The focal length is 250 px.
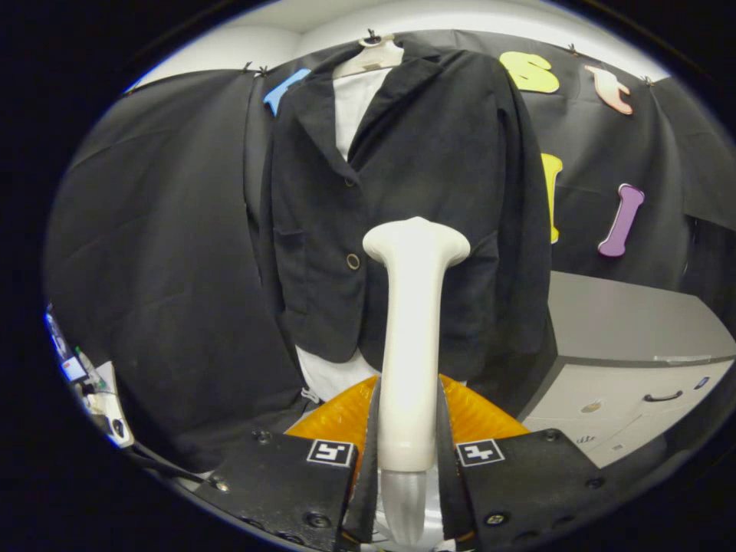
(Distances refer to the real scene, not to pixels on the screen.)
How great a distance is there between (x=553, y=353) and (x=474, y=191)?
0.788ft

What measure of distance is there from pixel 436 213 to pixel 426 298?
0.553 feet

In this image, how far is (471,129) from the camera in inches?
8.85

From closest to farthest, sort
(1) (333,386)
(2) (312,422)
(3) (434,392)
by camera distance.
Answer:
(2) (312,422) → (3) (434,392) → (1) (333,386)

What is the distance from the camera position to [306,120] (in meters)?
0.290

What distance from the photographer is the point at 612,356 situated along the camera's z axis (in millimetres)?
162

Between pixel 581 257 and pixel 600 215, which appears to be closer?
pixel 600 215

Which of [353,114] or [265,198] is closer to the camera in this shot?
[353,114]

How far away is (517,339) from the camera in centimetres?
27.0

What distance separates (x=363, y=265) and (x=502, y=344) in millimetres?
238

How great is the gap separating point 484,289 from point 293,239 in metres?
0.288

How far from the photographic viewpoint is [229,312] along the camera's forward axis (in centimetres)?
99.9

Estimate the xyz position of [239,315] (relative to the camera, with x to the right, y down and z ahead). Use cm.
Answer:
(-62.4, 20.8, 105.3)

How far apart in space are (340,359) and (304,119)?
43.0 cm

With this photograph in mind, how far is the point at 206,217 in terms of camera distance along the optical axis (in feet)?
2.664

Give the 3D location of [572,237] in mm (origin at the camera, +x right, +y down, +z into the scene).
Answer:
(605, -141, 547)

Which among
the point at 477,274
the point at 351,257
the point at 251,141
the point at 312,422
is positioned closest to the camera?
the point at 312,422

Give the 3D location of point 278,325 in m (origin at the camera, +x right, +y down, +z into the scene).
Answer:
(-0.512, 0.311, 1.305)

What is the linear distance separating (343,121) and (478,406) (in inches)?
15.67

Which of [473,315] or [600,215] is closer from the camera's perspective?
[473,315]

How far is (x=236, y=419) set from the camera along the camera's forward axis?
99.4cm

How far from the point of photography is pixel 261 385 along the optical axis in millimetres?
1172

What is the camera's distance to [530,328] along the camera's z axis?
0.827 ft
